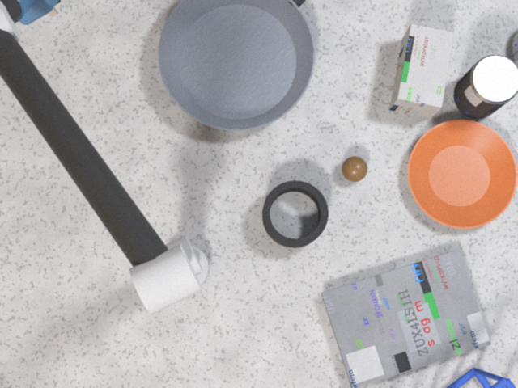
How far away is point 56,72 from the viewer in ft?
4.29

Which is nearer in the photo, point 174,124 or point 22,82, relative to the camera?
point 22,82

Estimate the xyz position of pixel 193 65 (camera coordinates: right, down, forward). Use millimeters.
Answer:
(-102, -203, 1308)

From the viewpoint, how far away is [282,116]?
1.30 metres

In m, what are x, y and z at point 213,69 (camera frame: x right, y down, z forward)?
(-0.072, -0.195, 1.307)

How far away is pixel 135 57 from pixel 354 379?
0.60m

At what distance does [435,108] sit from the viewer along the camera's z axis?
1.24 m

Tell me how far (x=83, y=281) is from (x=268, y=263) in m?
0.28

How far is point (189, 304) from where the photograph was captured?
49.90 inches

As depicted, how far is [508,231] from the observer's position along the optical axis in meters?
1.28

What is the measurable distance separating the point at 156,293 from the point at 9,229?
52.4 centimetres

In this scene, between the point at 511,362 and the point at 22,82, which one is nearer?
the point at 22,82

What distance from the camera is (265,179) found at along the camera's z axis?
1291 millimetres

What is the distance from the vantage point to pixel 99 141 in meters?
1.30

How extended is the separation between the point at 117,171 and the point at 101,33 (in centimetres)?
22.3

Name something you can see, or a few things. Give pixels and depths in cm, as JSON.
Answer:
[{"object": "box", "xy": [422, 71], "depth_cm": 123.4}, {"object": "ball", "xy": [354, 169], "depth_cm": 125.4}]

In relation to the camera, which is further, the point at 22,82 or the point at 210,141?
the point at 210,141

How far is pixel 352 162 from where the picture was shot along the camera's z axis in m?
1.26
